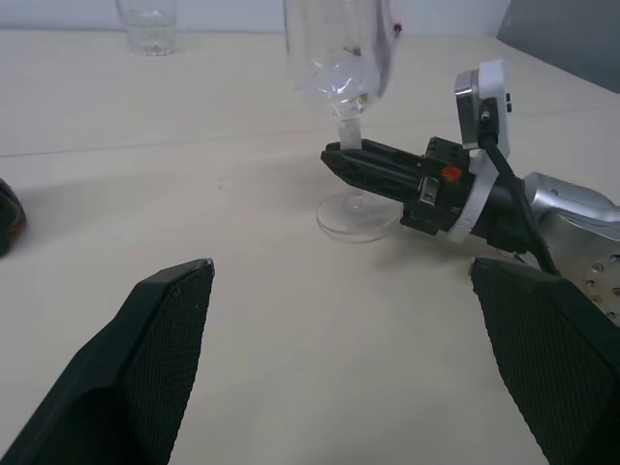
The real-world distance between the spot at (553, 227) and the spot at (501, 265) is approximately 18.0 cm.
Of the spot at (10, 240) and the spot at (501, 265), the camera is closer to the spot at (501, 265).
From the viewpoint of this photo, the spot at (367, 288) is 28.0 cm away.
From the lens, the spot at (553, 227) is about 23.8 cm away.
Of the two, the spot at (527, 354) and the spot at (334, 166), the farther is the spot at (334, 166).
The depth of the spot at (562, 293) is 7.3 cm.
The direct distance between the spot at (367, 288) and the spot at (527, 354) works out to 20.3 cm.
